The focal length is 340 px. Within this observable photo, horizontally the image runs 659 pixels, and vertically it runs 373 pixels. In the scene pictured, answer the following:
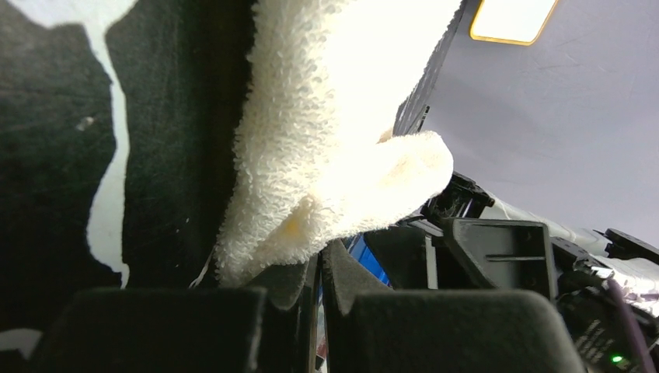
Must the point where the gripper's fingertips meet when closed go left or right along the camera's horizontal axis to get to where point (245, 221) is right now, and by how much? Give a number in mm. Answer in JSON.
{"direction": "left", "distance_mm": 18}

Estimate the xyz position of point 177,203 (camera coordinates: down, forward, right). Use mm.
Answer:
(3, 69, -30)

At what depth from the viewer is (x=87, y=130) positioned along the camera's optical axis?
4.4 cm

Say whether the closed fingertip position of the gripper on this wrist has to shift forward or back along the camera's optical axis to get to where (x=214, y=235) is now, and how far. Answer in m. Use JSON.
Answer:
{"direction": "back", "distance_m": 0.059}

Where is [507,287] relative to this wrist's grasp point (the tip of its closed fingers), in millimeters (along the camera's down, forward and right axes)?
(43, 62, 118)

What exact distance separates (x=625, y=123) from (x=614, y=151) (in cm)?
5.8

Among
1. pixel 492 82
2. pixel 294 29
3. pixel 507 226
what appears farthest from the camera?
pixel 492 82

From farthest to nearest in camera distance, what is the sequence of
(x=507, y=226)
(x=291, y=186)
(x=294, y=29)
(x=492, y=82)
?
(x=492, y=82)
(x=507, y=226)
(x=291, y=186)
(x=294, y=29)

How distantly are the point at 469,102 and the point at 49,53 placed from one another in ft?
2.606

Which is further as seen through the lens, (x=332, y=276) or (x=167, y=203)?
(x=332, y=276)

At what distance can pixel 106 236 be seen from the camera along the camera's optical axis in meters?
0.055

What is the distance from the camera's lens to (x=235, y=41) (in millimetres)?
65

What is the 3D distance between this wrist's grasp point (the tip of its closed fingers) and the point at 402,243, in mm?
126

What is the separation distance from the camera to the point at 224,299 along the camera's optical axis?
3.6 centimetres

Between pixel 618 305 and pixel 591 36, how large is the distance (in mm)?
553

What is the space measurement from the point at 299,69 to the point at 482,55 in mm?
737

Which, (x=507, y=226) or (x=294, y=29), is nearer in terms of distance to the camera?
(x=294, y=29)

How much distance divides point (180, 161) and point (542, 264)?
234 mm

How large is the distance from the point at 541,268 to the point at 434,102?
60.8 cm

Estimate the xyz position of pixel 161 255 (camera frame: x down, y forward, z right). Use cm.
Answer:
(1.4, 7.1, -3.4)

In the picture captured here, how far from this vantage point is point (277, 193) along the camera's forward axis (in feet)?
0.276

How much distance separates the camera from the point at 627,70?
593 mm

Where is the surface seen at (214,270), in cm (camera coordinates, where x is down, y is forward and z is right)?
(2.4, 9.8, -3.2)

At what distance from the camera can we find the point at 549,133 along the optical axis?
2.261 ft

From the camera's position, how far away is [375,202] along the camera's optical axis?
136 millimetres

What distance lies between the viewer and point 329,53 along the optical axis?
65 millimetres
